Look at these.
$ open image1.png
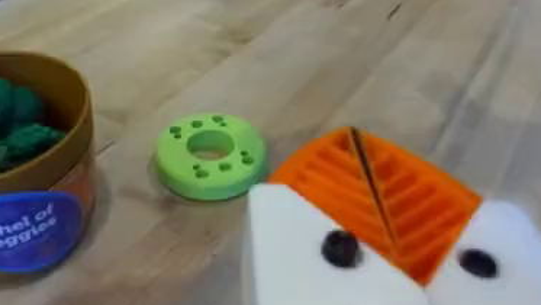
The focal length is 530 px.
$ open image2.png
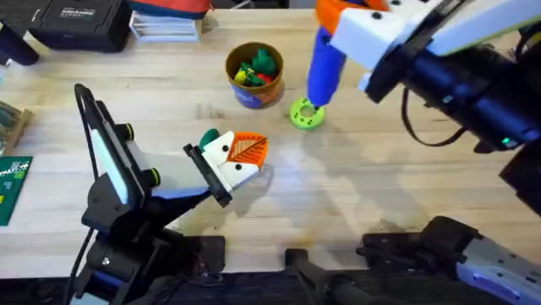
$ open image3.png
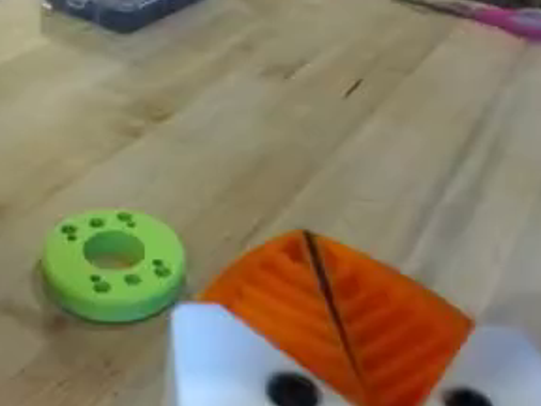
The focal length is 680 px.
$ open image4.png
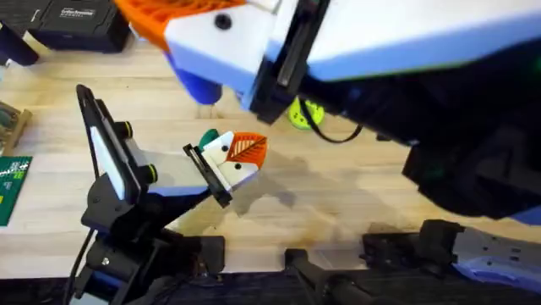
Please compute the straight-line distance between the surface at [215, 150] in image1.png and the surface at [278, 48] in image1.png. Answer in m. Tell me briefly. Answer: Straight line: 0.189m.
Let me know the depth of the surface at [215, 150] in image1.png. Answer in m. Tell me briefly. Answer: About 0.436m from the camera.
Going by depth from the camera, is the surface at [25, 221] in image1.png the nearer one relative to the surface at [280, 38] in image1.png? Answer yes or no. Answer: Yes
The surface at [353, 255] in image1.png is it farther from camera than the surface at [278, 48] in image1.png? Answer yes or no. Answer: No
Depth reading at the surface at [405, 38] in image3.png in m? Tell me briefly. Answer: Looks like 0.806m.
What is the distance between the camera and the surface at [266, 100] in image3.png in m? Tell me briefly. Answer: Around 0.641m.
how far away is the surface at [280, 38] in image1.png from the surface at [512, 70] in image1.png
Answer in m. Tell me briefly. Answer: About 0.244m apart.
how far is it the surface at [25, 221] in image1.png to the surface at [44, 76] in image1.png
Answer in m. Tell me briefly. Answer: It comes to 0.117m.
